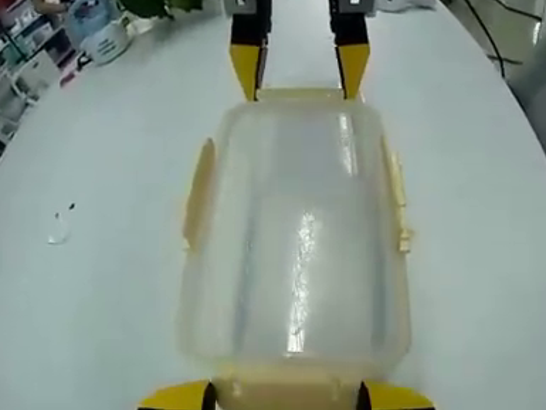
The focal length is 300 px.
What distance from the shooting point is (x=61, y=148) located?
1.520 feet

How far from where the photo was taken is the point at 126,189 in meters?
0.333

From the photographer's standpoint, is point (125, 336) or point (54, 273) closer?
point (125, 336)

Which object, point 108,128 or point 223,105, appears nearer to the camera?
point 223,105

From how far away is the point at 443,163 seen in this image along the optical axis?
250 millimetres

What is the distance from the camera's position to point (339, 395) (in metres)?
0.101

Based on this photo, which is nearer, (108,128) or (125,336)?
(125,336)

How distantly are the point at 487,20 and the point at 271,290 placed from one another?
3.218 m

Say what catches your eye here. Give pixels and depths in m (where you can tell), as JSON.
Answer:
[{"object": "white table", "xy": [77, 325], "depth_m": 0.251}, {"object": "yellow end latch", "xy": [282, 393], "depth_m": 0.105}, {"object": "clear plastic food container", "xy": [297, 240]}, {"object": "small clear scrap", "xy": [60, 229]}]

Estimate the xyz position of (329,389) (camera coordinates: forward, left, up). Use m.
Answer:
(0.102, -0.022, -0.073)

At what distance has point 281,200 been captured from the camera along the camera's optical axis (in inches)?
9.00

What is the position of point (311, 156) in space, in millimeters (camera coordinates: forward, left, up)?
(234, -30, 38)

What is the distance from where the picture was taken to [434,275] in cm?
19.9

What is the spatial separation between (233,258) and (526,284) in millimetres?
239

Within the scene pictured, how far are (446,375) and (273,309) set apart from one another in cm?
13.3

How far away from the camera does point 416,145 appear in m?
0.269

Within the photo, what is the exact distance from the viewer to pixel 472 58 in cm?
33.8

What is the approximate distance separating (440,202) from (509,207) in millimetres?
72
